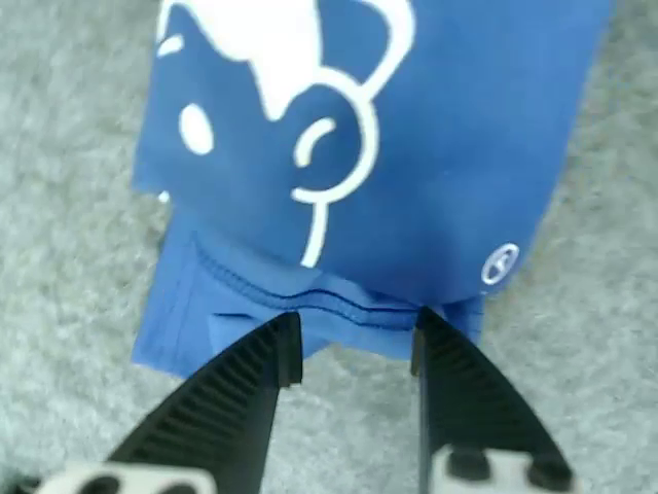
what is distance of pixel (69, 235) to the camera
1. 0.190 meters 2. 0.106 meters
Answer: 1
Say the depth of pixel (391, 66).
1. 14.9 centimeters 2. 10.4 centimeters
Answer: 2
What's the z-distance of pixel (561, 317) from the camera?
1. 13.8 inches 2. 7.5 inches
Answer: 2
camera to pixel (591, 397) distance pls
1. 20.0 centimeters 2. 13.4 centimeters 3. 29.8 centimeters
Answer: 1
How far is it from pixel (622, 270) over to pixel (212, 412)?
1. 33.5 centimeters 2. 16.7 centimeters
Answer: 2
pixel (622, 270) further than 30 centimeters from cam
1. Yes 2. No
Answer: 2
